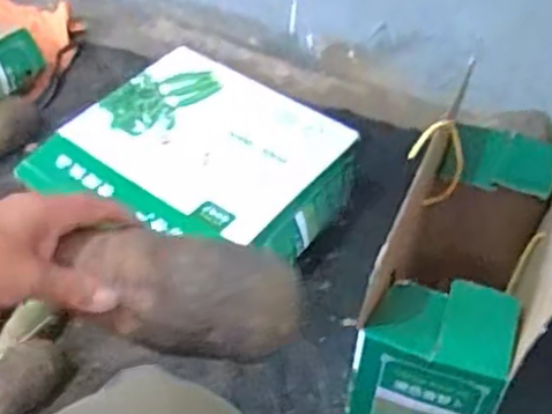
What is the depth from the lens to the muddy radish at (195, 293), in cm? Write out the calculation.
Edge pixels: (57, 259), (303, 301)
True span across the line of sight ~ 15.2 cm
Span in the image = sqrt((303 - 57)**2 + (301 - 259)**2) = 250 px
Focal length ~ 770 px
Distance = focal length * true span / span in the image = 770 * 15.2 / 250 = 46.8 cm
